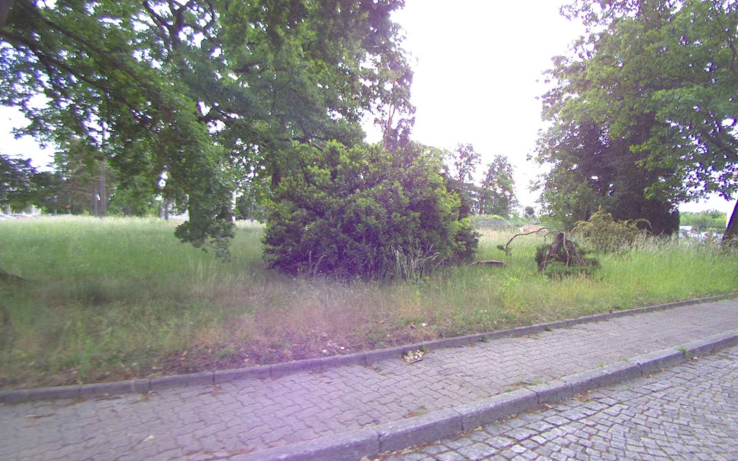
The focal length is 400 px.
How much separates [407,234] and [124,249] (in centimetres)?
841

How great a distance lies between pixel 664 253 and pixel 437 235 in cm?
598

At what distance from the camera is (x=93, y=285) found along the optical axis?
6638 millimetres

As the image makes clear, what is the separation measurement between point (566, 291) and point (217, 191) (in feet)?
21.1

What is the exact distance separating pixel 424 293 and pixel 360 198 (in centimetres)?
280

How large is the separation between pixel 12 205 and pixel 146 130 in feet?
8.55

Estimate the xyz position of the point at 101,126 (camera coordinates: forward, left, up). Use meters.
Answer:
(8.38, 5.55, 2.07)

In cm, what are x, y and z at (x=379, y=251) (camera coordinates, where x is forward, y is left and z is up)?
(954, -25, -47)

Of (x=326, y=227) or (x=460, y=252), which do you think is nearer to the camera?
(x=326, y=227)

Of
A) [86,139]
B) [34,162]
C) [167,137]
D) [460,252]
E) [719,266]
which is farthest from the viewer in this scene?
[460,252]

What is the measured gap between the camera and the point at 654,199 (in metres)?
20.7

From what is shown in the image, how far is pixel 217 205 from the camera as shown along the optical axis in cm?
686

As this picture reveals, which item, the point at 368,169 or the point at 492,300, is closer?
the point at 492,300

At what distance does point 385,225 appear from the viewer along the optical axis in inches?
372

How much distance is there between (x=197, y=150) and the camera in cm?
627

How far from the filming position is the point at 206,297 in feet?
22.7

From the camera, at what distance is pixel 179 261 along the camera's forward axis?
10277mm

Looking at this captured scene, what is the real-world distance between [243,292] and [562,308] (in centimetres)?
558

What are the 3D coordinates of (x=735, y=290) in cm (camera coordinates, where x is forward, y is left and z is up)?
(923, -865, -137)

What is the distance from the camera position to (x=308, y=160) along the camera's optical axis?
38.4 ft

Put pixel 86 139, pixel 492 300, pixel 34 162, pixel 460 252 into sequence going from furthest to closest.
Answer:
pixel 460 252, pixel 86 139, pixel 492 300, pixel 34 162

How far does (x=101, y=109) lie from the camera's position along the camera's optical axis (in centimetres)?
808
